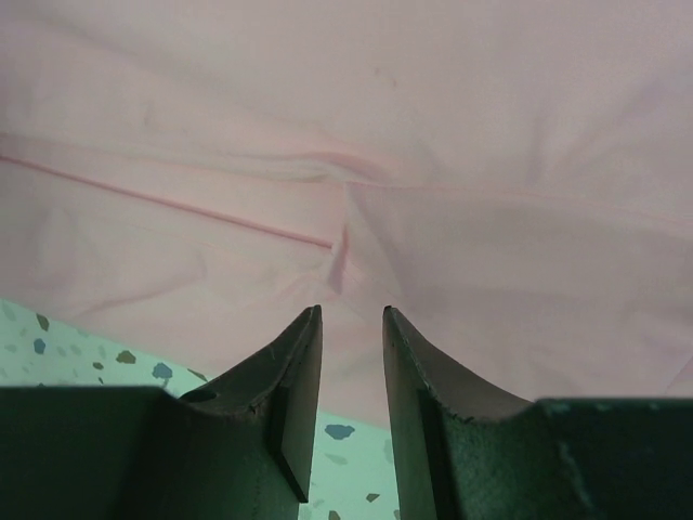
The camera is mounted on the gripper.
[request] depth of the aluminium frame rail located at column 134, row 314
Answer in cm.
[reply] Not in this picture
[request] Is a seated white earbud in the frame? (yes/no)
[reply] No
